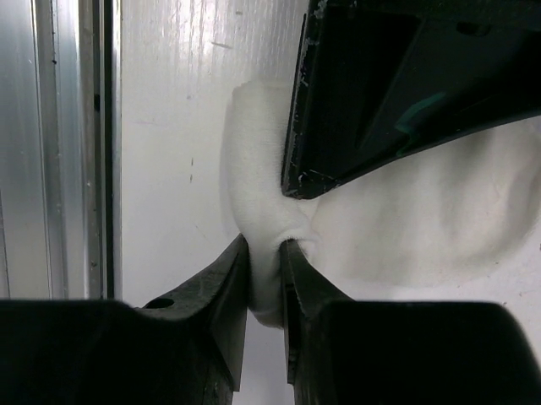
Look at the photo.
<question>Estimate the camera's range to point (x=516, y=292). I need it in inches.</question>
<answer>6.9 in</answer>
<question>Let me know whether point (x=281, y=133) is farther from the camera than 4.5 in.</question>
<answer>yes</answer>
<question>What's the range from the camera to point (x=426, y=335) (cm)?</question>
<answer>3.2 cm</answer>
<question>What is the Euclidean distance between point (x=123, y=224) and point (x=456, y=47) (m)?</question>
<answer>0.153 m</answer>
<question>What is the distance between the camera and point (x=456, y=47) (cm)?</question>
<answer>8.3 cm</answer>
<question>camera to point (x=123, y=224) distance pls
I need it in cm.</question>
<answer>16.3 cm</answer>
